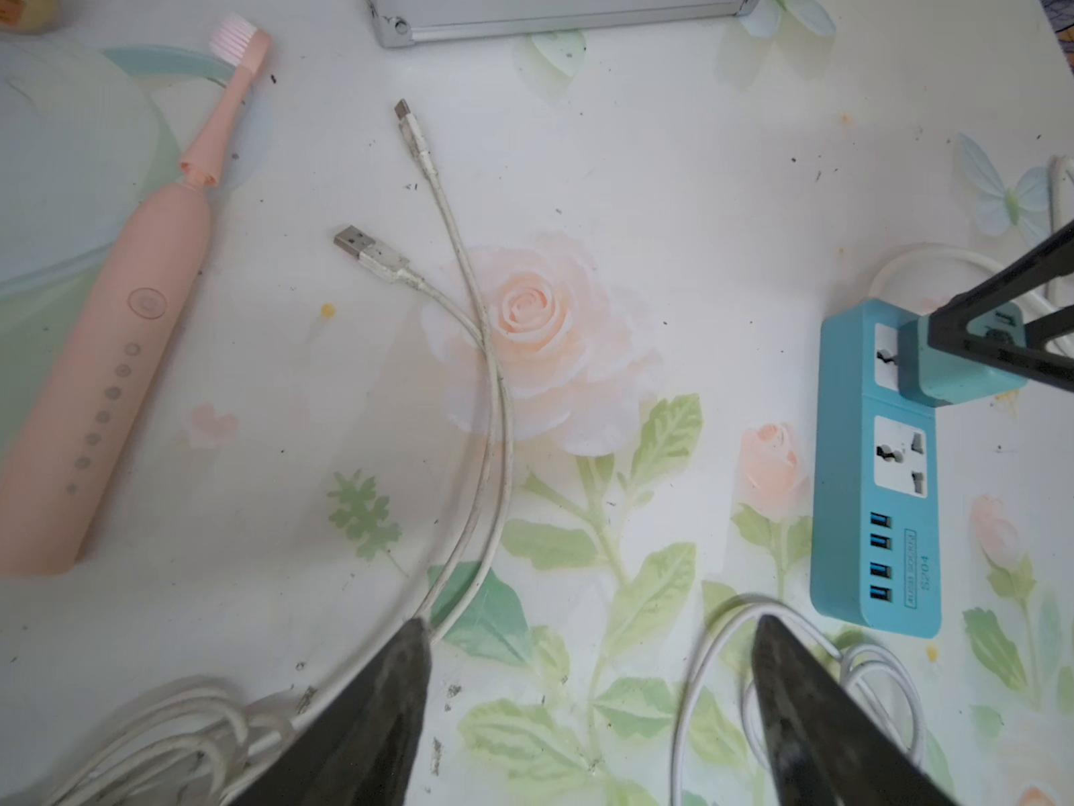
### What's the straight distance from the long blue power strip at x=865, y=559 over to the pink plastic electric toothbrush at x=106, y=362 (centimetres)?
31.7 cm

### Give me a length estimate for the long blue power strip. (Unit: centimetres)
15.9 cm

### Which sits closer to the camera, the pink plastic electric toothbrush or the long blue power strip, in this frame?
The pink plastic electric toothbrush

